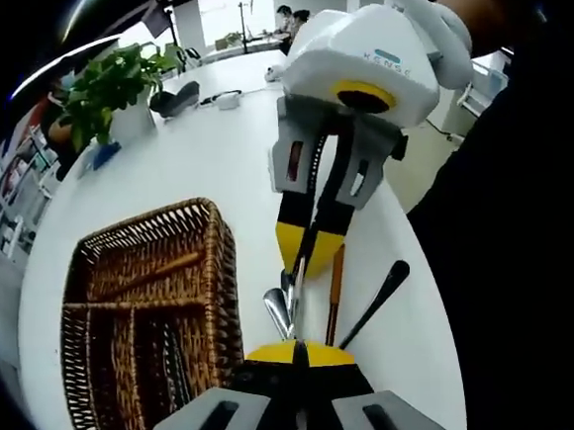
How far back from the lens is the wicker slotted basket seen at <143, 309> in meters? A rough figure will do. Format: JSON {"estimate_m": 0.13}
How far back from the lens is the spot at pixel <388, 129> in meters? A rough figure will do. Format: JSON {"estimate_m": 0.11}
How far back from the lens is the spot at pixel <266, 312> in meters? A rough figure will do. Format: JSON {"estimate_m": 0.17}
